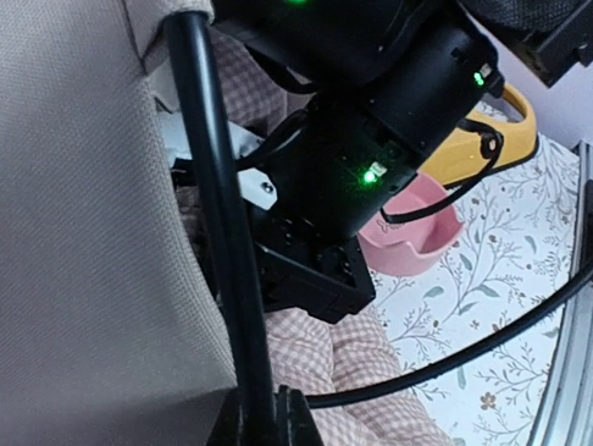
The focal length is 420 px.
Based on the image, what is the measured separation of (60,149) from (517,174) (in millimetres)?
602

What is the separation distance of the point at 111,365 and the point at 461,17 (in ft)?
0.496

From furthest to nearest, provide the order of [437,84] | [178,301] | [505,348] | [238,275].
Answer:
[505,348], [437,84], [178,301], [238,275]

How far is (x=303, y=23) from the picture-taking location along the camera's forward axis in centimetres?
10.4

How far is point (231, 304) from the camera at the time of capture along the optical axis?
54mm

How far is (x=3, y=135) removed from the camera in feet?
0.195

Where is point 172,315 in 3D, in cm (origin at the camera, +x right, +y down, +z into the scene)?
(-2.3, 1.8, 7.6)

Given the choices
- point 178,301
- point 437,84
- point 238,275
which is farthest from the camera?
point 437,84

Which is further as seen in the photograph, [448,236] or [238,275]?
[448,236]

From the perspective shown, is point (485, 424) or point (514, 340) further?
point (514, 340)

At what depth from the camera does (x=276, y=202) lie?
17.3 centimetres

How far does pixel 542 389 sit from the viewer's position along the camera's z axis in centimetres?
35.1

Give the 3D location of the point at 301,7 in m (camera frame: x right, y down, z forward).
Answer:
(0.002, -0.057, 0.100)

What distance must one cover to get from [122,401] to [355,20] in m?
0.118

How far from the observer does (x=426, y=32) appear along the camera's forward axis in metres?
0.128

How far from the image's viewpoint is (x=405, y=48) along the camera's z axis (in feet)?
0.396

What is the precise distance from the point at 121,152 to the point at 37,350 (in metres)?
0.055

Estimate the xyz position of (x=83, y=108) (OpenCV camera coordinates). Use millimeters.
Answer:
(-35, -19, 60)

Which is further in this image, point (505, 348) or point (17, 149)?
point (505, 348)

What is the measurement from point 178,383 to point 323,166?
0.338ft

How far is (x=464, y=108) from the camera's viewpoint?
14.6cm

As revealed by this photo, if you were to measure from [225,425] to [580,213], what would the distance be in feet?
2.003

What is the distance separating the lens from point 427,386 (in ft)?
1.140
